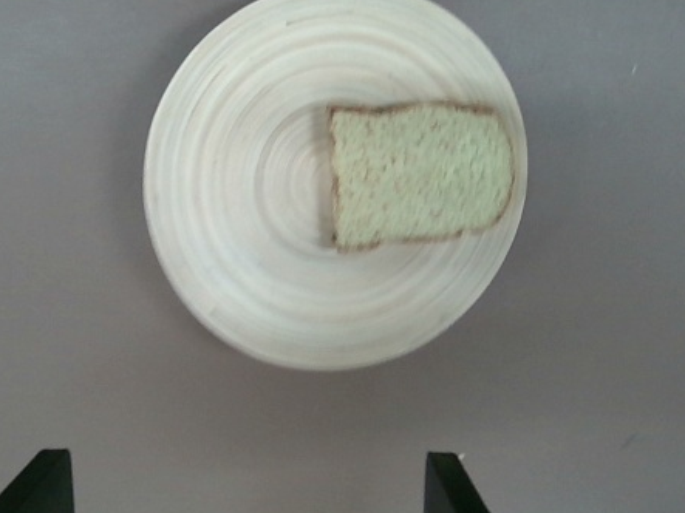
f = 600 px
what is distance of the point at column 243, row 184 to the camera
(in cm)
Looks like 47.3 cm.
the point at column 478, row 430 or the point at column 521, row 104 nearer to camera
Closer: the point at column 521, row 104
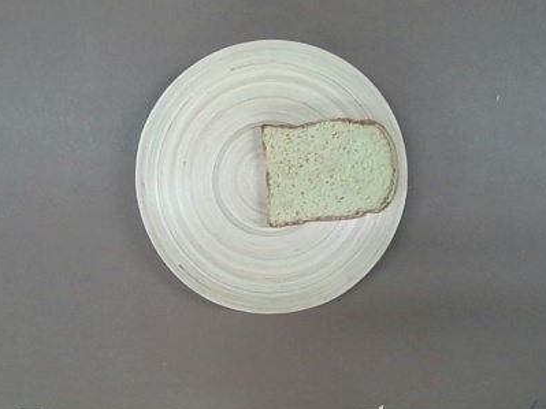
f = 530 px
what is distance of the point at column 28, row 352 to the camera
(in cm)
Looks like 63.2 cm.
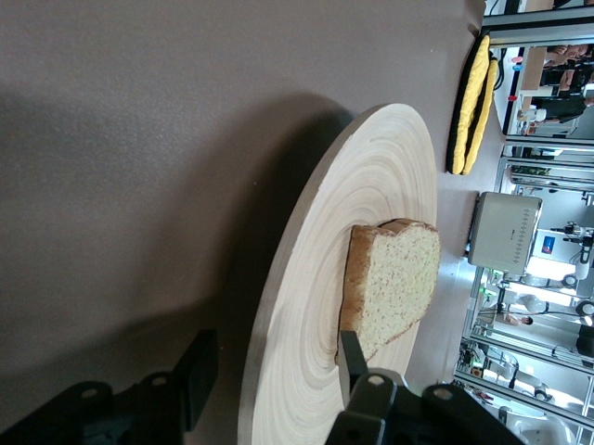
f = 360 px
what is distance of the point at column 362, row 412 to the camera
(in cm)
Looks like 9.7 cm.
